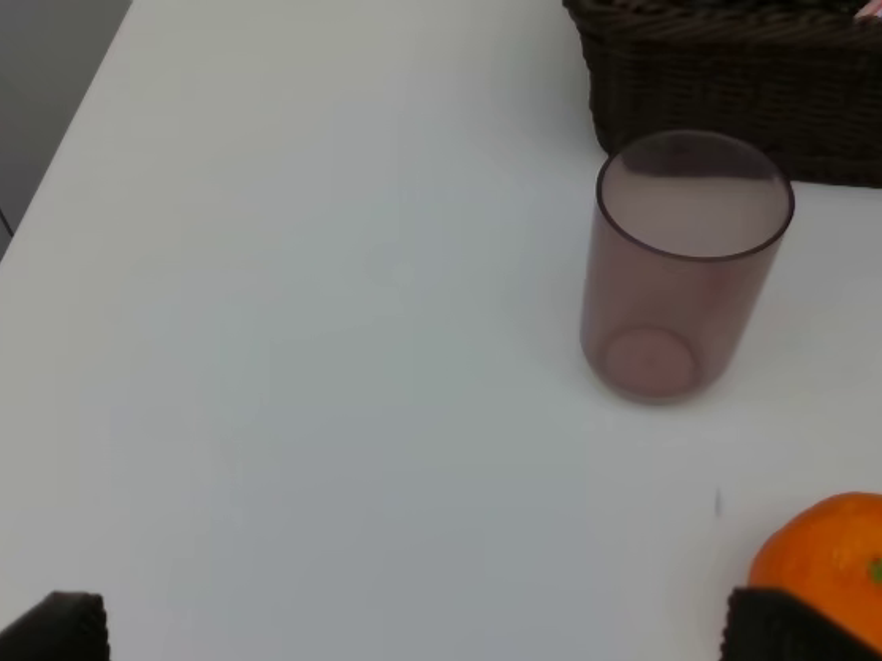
Of the cup and the orange, the fingers are closer to the orange.
Ignoring sideways offset, the dark basket at pixel (789, 78) is ahead of the fingertips along the gripper's pointing direction by 300 mm.
For the fingers to line up with the dark basket at pixel (789, 78), the hand should shift 156 mm right.
